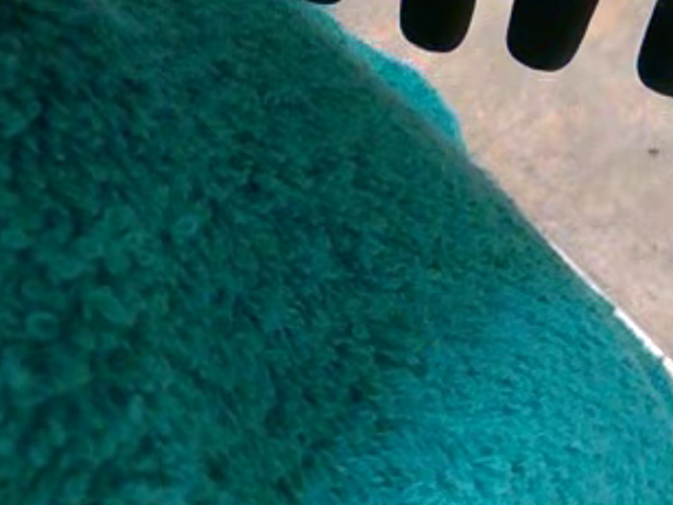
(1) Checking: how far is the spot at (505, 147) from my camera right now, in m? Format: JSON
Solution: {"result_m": 0.736}
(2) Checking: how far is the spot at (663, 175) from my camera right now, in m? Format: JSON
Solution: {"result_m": 0.662}
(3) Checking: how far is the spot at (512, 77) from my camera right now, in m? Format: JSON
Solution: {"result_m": 0.744}
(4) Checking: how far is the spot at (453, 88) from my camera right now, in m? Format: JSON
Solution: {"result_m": 0.774}
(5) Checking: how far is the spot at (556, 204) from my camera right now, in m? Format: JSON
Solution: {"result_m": 0.706}
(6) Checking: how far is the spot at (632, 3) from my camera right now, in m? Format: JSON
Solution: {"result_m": 0.695}
